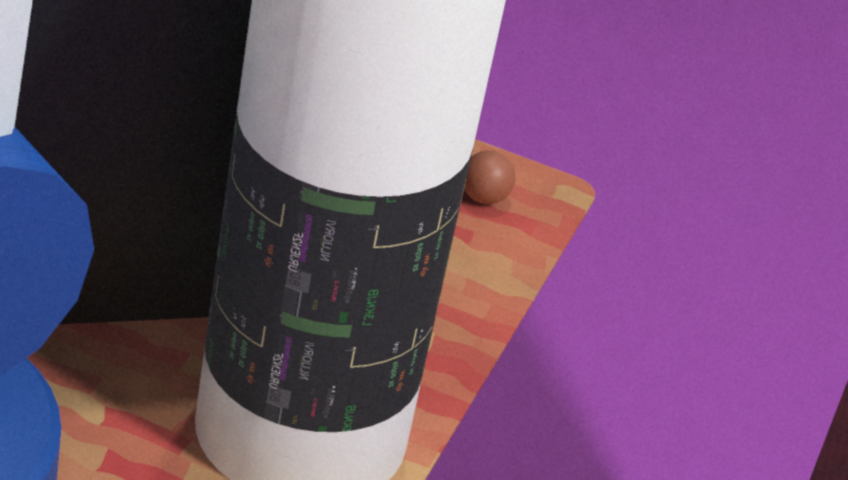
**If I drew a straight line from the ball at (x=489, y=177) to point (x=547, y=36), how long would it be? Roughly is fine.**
roughly 163 cm

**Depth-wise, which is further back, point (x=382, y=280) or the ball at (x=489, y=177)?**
the ball at (x=489, y=177)

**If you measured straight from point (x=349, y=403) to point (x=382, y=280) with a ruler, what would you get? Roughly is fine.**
roughly 6 cm

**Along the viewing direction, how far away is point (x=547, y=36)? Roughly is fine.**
roughly 262 cm

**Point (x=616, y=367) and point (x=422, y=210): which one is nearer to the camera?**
point (x=422, y=210)

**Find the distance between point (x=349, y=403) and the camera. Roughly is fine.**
roughly 82 cm

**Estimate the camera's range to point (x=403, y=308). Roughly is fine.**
roughly 80 cm

